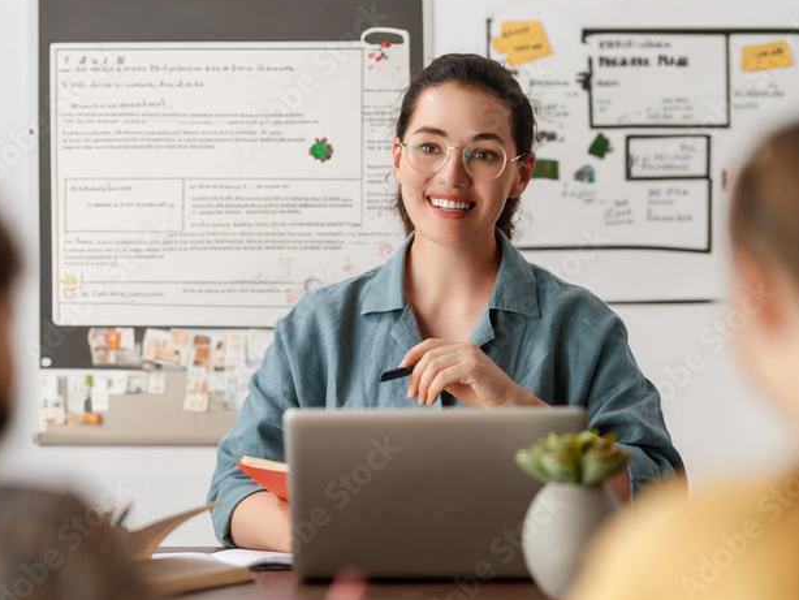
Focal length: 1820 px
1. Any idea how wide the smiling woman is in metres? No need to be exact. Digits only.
0.4
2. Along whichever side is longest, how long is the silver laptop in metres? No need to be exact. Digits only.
0.3
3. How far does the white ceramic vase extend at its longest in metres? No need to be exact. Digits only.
0.1
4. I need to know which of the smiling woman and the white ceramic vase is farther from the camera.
smiling woman
